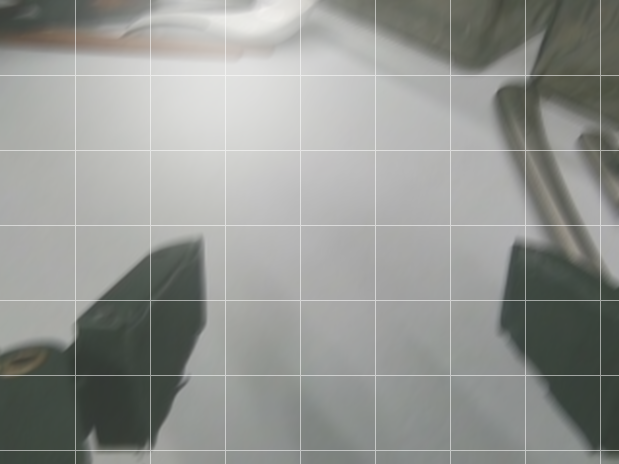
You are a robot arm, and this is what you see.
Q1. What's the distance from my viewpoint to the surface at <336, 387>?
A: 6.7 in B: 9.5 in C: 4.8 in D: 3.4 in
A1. C

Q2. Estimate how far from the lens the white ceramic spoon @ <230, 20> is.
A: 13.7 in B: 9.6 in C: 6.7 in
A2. B

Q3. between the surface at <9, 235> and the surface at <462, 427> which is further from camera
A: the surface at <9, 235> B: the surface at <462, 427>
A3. A

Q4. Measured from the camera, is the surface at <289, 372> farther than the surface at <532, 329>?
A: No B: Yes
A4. B

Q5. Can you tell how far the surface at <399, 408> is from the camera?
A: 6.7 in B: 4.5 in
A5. B

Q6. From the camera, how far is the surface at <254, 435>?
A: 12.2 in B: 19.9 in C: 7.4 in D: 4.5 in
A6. D

